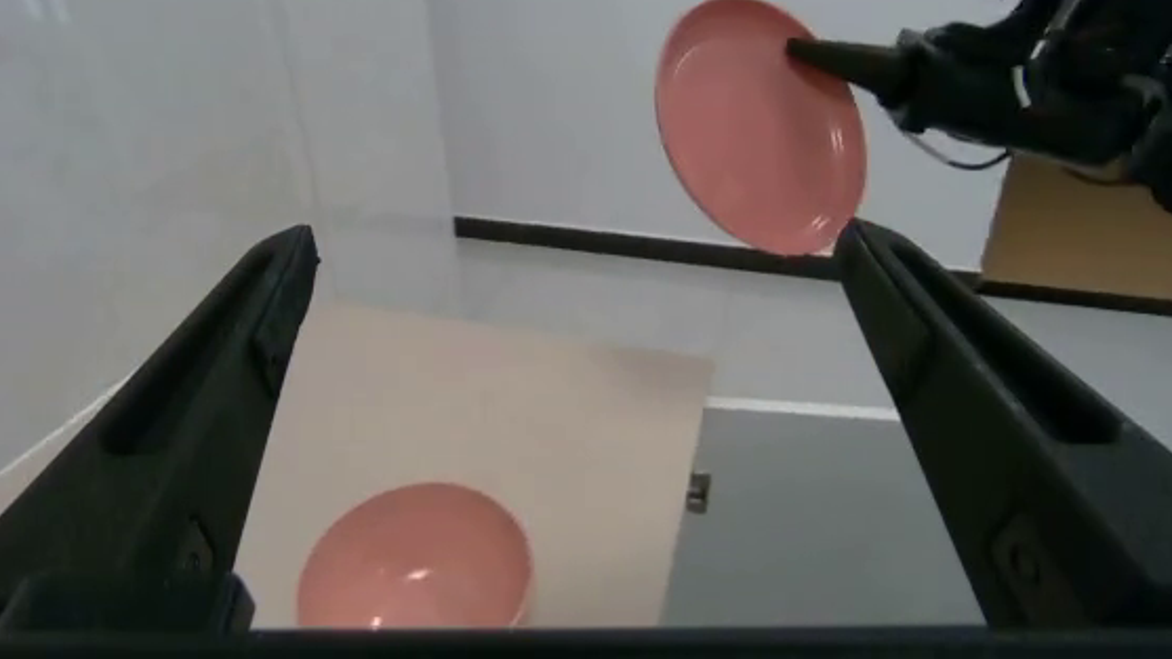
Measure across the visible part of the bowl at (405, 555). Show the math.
True span ≈ 14.2 cm
Opposite edges: (309, 557), (528, 553)
Span in the image = sqrt((528 - 309)^2 + (557 - 553)^2) = 219 px
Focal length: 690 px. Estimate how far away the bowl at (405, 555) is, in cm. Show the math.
Depth = focal length * true span / span in the image = 690 * 14.2 / 219 = 44.7 cm
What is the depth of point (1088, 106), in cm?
39.4
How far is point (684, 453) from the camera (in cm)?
60.0
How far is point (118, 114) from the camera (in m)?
0.644
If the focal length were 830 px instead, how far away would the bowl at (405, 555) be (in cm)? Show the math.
Depth = focal length * true span / span in the image = 830 * 14.2 / 219 = 53.8 cm
